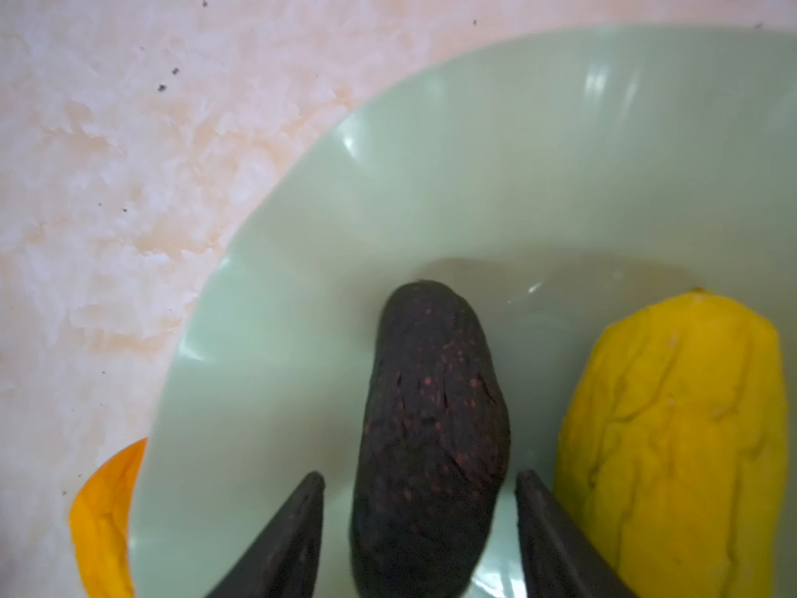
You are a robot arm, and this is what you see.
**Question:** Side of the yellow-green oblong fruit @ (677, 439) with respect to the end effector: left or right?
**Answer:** right

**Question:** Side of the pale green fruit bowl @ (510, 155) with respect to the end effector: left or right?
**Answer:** right

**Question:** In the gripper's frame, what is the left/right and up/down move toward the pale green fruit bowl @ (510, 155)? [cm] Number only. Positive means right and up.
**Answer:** (2.7, 7.9)

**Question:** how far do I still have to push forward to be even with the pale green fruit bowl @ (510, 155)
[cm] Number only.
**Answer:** 3.7

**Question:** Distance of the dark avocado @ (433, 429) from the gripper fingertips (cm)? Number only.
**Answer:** 2.8

